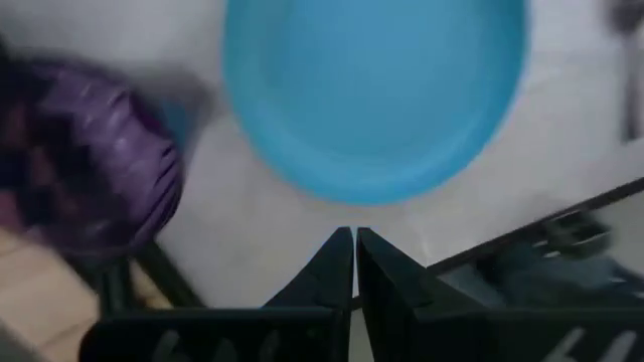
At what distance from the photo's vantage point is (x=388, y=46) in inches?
11.99

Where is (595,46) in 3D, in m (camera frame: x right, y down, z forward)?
(0.295, -0.149, 0.352)

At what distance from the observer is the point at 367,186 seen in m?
0.350

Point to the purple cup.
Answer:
(92, 175)

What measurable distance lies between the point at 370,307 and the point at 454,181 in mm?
338

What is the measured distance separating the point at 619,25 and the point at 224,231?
0.479m

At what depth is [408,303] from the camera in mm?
60

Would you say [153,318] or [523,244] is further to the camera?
[523,244]

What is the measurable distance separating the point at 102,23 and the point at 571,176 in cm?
53.8

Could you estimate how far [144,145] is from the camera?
0.205m

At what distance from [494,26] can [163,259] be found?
1.336 ft

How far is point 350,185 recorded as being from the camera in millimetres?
346

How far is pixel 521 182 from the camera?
410mm

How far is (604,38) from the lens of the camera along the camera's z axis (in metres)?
0.350

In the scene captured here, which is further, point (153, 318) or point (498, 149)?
point (498, 149)

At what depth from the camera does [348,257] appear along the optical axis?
0.264ft

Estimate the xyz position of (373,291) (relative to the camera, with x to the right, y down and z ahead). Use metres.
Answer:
(0.012, 0.027, 0.080)

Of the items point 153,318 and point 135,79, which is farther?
point 135,79
